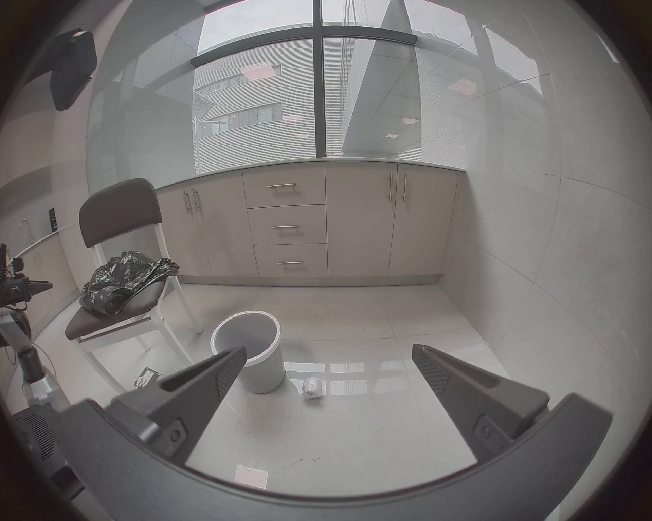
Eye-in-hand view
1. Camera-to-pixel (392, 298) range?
106.1 cm
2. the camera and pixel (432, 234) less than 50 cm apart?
No
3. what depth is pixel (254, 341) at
64.8 cm
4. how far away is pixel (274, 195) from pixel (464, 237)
110.0 cm
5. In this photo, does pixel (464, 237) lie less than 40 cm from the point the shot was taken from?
No
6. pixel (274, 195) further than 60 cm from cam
Yes
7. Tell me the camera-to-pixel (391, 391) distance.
53.8 cm
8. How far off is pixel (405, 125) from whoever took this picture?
112.3 cm
